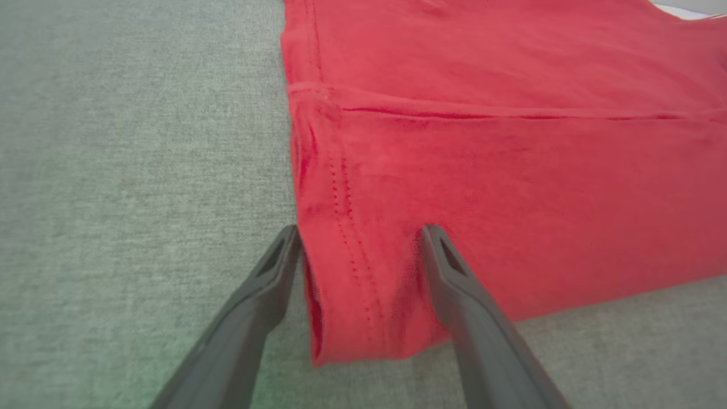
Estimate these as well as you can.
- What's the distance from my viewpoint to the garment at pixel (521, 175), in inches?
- About 4.9 in.
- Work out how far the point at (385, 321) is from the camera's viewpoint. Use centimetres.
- I'd estimate 8.9 cm.
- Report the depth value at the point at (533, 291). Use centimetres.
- That's 10.2 cm.
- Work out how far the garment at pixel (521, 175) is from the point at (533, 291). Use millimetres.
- Looks like 48 mm.
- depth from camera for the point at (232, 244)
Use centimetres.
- Around 9.5 cm.
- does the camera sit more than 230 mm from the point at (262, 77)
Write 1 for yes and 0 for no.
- 0
